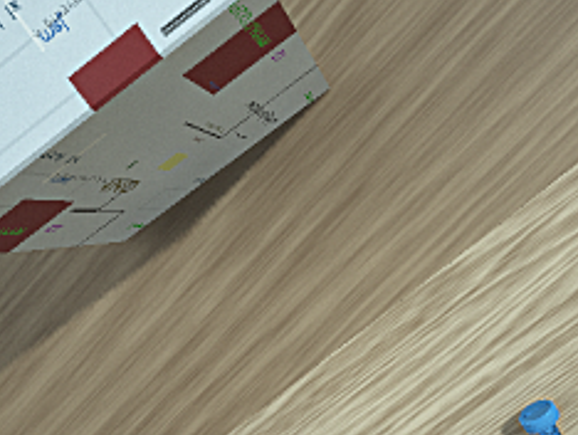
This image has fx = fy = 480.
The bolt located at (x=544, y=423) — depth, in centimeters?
15.6 cm.
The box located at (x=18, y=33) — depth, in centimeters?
11.9 cm.
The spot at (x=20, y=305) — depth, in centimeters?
22.0 cm.
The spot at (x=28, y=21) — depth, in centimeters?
11.9 cm.
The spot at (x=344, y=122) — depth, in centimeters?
18.9 cm.
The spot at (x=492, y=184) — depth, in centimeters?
17.6 cm.
